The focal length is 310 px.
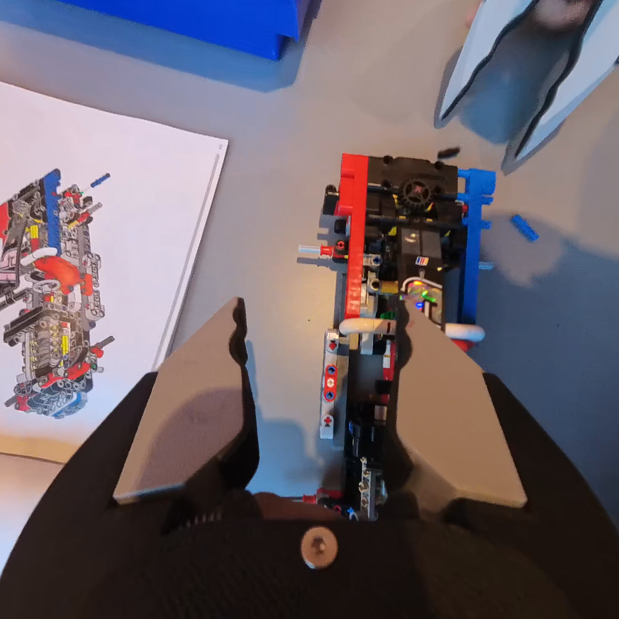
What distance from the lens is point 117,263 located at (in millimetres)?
226

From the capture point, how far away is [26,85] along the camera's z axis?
255 millimetres

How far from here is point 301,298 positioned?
22.6cm

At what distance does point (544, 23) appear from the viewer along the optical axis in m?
0.250

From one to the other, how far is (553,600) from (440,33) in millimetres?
364

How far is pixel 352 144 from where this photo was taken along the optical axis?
25.1 centimetres

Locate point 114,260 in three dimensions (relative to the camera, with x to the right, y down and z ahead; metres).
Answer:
(-0.134, -0.032, 0.226)

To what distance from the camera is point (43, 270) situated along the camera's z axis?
0.733 ft

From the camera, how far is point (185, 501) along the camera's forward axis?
60mm

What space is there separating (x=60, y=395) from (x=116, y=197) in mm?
140

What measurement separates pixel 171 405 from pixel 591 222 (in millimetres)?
318

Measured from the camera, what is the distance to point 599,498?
0.200m

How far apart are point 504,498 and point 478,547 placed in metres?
0.015

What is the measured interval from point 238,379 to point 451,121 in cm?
27.4

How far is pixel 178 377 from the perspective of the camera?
0.089m

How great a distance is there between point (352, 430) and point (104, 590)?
158mm

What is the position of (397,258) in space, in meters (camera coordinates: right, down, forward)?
(0.048, -0.026, 0.168)

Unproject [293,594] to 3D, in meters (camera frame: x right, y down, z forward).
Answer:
(-0.002, 0.041, 0.042)
